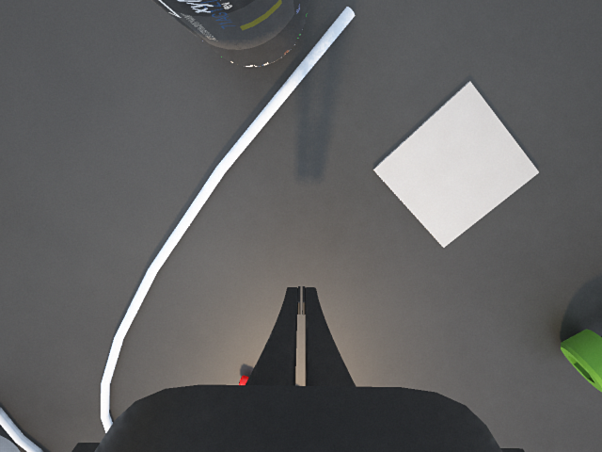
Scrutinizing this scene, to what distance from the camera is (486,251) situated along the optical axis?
7.06 inches

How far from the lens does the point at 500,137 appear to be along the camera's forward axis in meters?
0.159

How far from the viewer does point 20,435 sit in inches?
9.00

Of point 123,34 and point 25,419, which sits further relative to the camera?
point 25,419

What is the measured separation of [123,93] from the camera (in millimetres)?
159

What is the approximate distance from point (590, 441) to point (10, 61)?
1.398 ft

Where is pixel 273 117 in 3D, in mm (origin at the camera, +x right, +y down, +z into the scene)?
(-14, -56, 161)

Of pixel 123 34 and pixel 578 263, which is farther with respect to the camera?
pixel 578 263

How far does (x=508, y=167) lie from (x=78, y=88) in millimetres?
226

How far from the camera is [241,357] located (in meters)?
0.206

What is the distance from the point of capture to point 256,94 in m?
0.158

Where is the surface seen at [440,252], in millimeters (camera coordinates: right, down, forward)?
(81, 16, 180)

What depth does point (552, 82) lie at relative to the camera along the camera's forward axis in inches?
6.00

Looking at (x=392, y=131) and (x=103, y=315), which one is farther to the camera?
(x=103, y=315)

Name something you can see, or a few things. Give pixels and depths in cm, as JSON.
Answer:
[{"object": "tile", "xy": [456, 166], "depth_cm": 16.3}]

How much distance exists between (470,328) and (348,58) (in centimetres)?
17.3

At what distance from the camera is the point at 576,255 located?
179 mm

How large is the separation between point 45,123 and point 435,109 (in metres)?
0.203
